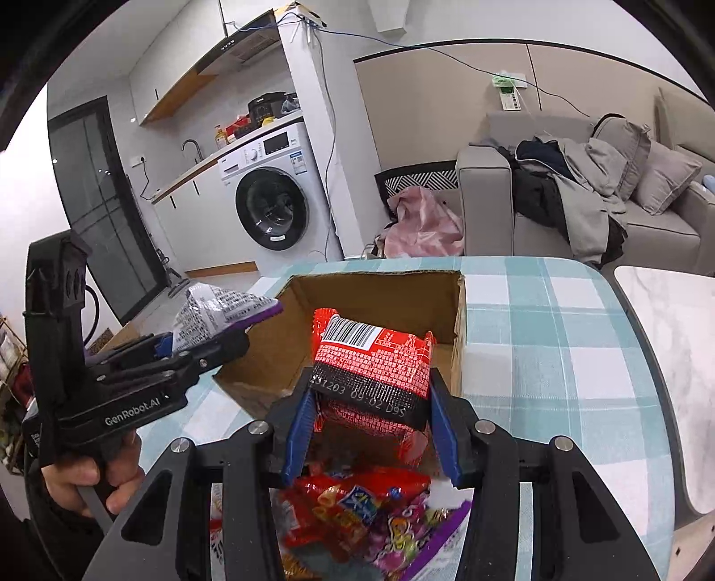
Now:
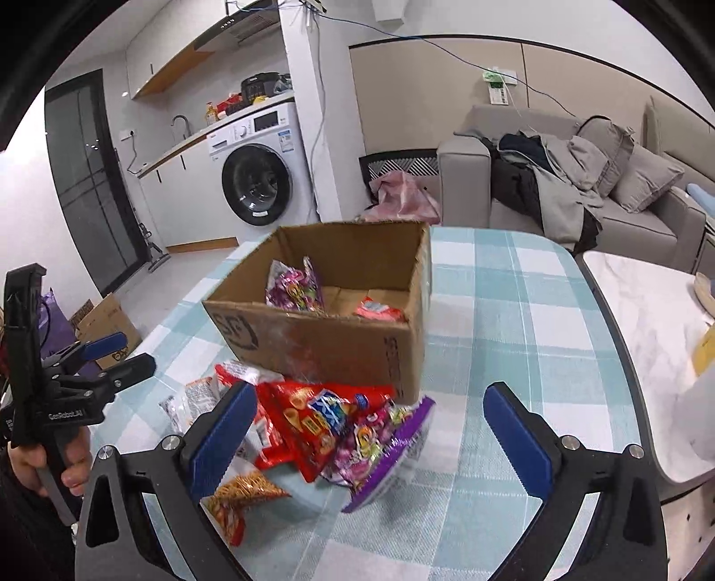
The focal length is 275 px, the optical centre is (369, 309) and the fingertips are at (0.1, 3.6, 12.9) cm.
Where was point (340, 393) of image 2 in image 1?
[372, 487]
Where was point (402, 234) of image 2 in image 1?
[434, 285]
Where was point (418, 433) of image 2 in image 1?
[455, 533]
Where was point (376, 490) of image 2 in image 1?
[410, 580]
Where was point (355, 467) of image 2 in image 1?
[389, 558]
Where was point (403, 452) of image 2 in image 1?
[440, 550]
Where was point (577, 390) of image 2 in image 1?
[618, 446]
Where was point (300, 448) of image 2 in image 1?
[330, 534]
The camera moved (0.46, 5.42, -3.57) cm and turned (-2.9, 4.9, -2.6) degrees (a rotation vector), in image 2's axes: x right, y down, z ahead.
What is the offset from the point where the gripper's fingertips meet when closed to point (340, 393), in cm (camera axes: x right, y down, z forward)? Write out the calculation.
Same point in image 1: (372, 487)
Lens distortion: too large to triangulate
Estimated depth ≈ 21.3 cm
Right of the camera ≈ -2.4 cm
Down from the camera ≈ 6.8 cm
Offset = (right, down, depth) - fingertips = (-2.4, 6.8, 21.3) - (0.1, 3.6, 12.9) = (-2.5, 3.2, 8.4) cm
Would closing now pinch that exact spot? no
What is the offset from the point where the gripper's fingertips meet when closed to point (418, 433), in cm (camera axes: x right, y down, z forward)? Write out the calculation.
Same point in image 1: (455, 533)
Lens distortion: too large to triangulate
Estimated depth ≈ 17.5 cm
Right of the camera ≈ 3.4 cm
Down from the camera ≈ 8.6 cm
Offset = (right, down, depth) - fingertips = (3.4, 8.6, 17.5) - (0.1, 3.6, 12.9) = (3.3, 5.0, 4.6) cm
Would closing now pinch that exact spot? no
